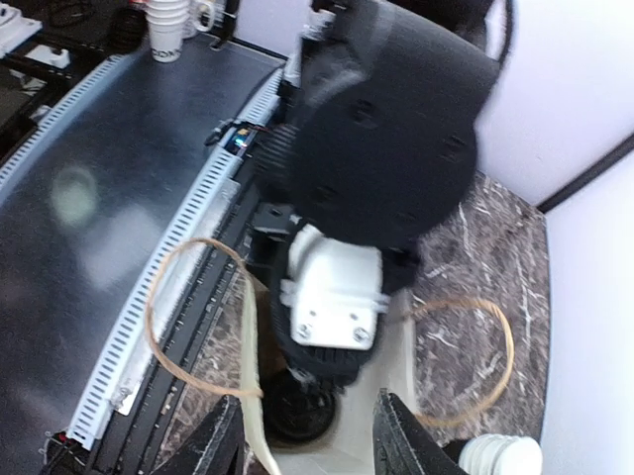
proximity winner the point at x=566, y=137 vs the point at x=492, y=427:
the point at x=492, y=427
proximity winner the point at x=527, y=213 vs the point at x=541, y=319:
the point at x=541, y=319
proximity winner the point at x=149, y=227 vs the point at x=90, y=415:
the point at x=90, y=415
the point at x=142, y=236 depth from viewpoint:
48cm
